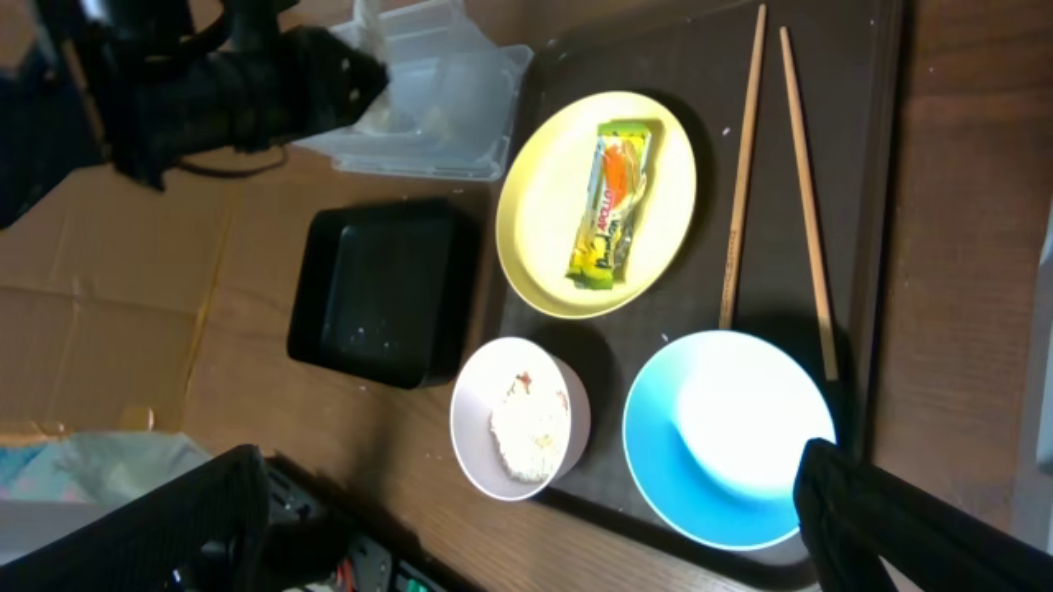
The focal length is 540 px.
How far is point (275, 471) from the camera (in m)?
0.654
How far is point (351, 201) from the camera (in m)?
0.688
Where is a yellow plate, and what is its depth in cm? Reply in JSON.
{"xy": [547, 186], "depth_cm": 47.4}
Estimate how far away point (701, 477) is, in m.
0.342
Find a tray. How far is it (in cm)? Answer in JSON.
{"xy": [667, 51], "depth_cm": 42.1}
